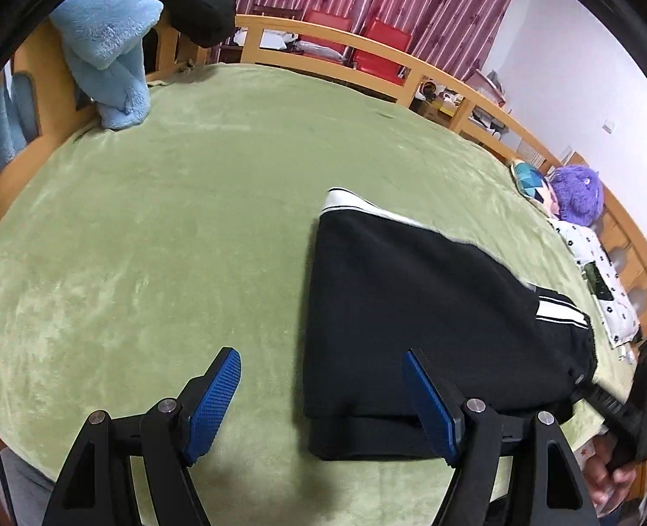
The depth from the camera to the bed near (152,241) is 25.4 cm.
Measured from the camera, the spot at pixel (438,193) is 54.5 cm away.
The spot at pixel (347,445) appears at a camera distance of 15.9 cm.
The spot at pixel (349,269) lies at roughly 26.5 cm from the camera.
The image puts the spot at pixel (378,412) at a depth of 17.0 cm.
